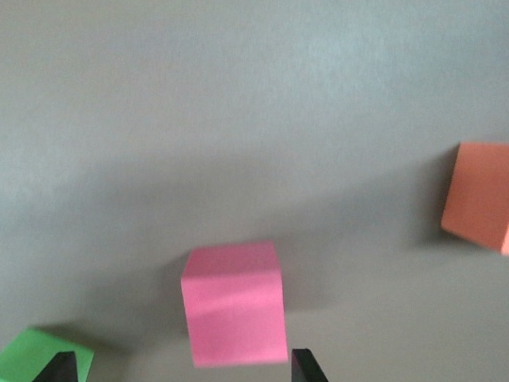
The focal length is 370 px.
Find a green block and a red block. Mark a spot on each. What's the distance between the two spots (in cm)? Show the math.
Green block: pixel (13, 369), depth ≈ 25.5 cm
Red block: pixel (476, 210), depth ≈ 21.7 cm
Difference across the image ≈ 31.9 cm
Depth difference = 25.5 - 21.7 = 3.8 cm
Distance = sqrt(difference across the image^2 + depth difference^2) = sqrt(31.9^2 + 3.8^2) = 32.1 cm
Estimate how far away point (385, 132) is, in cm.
24.0
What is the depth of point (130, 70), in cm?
24.0
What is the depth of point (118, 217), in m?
0.27
